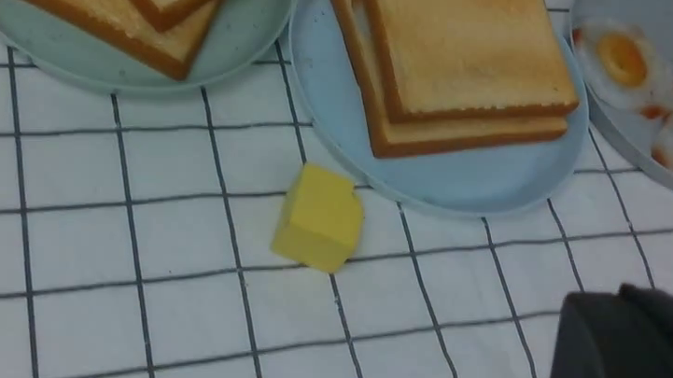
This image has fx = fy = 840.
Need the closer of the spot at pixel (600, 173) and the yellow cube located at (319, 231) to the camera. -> The yellow cube located at (319, 231).
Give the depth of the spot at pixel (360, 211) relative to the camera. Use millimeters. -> Roughly 408 millimeters.
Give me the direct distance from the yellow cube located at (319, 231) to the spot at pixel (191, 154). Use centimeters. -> Roughly 8.3 centimeters.
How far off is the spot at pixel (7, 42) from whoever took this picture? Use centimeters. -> Roughly 40.9 centimeters.
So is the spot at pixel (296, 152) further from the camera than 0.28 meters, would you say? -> Yes.
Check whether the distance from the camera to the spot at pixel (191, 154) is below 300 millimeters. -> No.
